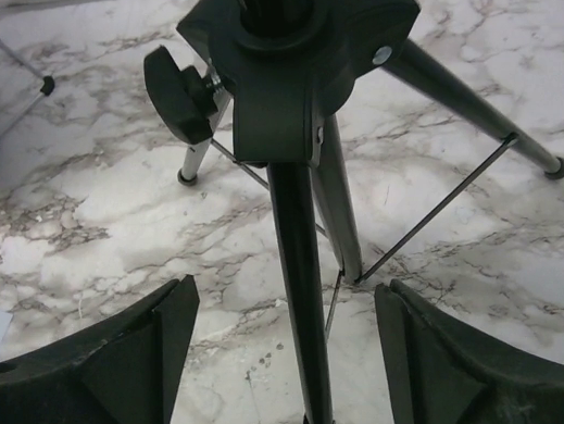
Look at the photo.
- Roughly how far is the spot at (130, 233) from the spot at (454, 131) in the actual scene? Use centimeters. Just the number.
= 32.7
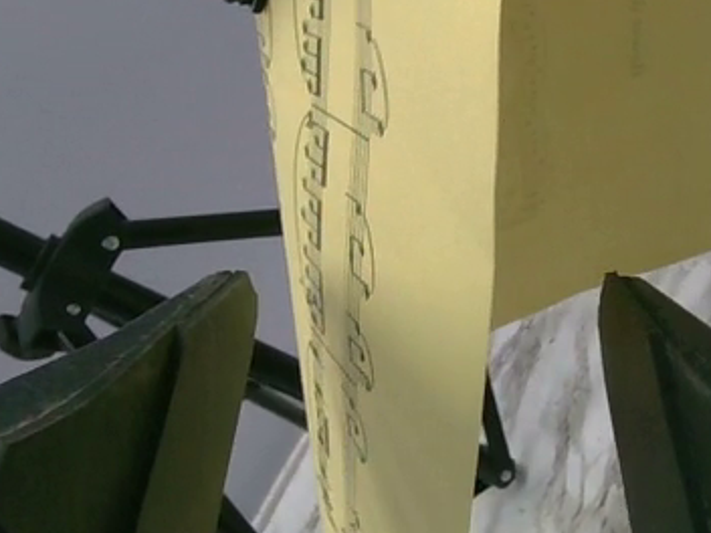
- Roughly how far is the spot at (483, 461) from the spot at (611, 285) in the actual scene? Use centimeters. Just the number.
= 32.4
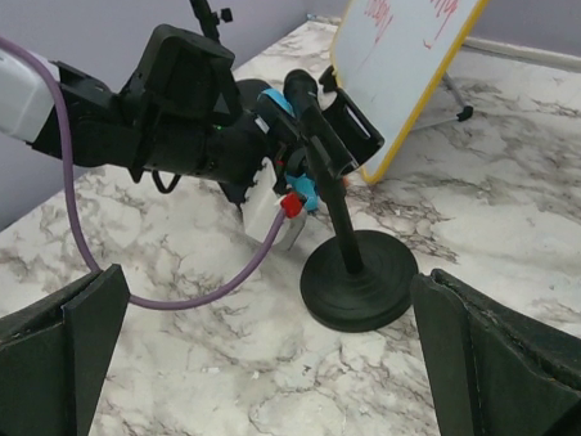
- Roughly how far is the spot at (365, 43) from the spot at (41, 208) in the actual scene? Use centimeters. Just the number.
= 51.5
